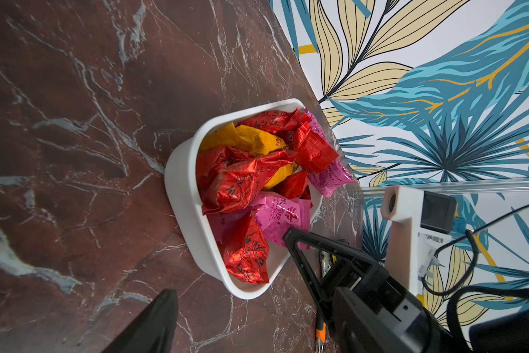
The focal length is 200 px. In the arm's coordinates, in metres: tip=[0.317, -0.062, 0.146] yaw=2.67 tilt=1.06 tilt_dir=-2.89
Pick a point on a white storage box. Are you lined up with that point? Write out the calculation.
White storage box: at (185, 202)
Where the gripper would land if lowered straight down: (131, 260)
Error right in the image ≈ 0.014 m
Error up in the image ≈ 0.044 m
Image right, in the arm's axes = (cos(yaw), sin(yaw)) = (cos(2.67), sin(2.67)) = (-0.891, 0.454)
Image up, in the arm's axes = (-sin(yaw), cos(yaw)) = (-0.454, -0.891)
Move = error right × image right + error up × image up = 0.014 × (-0.891, 0.454) + 0.044 × (-0.454, -0.891) = (-0.032, -0.033) m
New position = tip + move = (0.317, -0.062) + (-0.032, -0.033) = (0.285, -0.095) m
Distance to move = √((-0.032)² + (-0.033)²) = 0.046 m
Lined up (within 0.02 m)? 0.046 ≥ 0.02, so no
